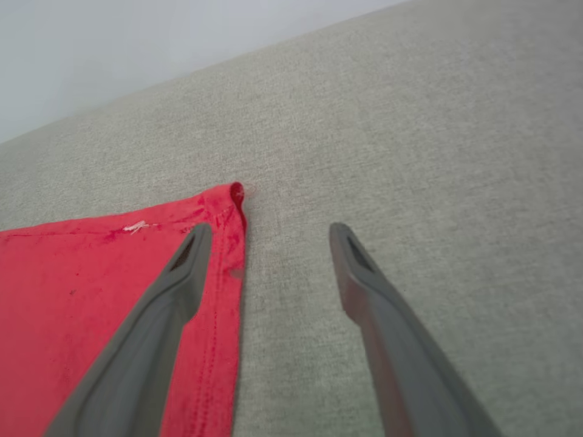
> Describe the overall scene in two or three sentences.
A piece of red fabric lies on a plain grey textured surface at the left of the view. Two dark gripper fingers reach in from the bottom edge, with the left one over the fabric. A paler, smooth area is visible in the upper left corner.
> Is it the point at (122,69) or the point at (45,186) that's closer to the camera?
point at (45,186)
> Distance of the point at (62,55) relative to the point at (45,186)? [metres] Just the number.
0.348
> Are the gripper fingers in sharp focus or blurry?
Somewhat blurry
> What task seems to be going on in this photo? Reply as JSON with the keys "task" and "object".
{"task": "possibly grasping or folding cloth", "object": "red fabric"}
> how far between the point at (122,69) and the point at (47,78)
[metres] Just the number.
0.142
